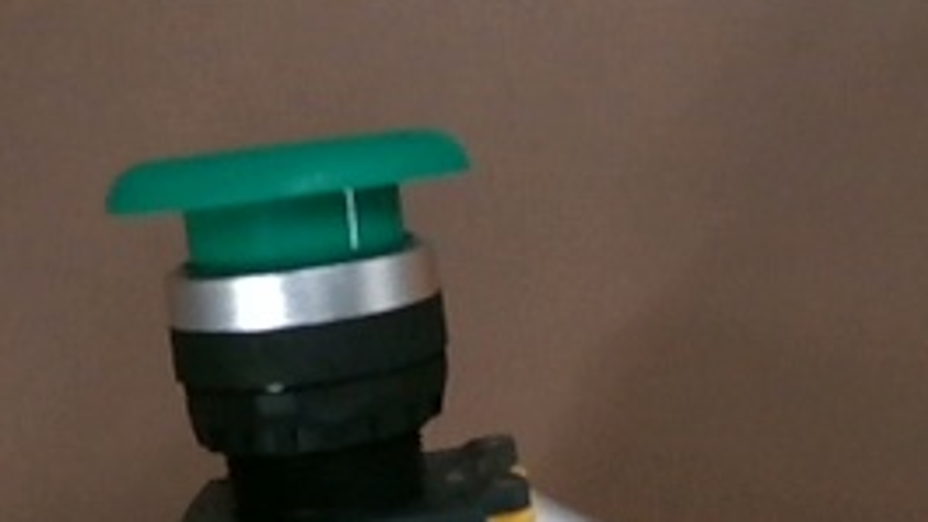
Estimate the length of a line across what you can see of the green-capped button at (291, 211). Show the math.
Physical size ≈ 1.2 cm
Endpoints: (283, 143), (299, 268)
Size in pixels = √((299 - 283)² + (268 - 143)²) = 126 px
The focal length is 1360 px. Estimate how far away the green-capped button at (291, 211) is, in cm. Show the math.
Distance = focal length × physical size / size in pixels = 1360 × 1.2 / 126 = 13.0 cm
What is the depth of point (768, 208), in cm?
36.1
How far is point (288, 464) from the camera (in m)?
0.135
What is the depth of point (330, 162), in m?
0.132
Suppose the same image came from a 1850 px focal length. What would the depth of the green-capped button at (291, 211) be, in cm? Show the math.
Distance = focal length × physical size / size in pixels = 1850 × 1.2 / 126 = 17.6 cm
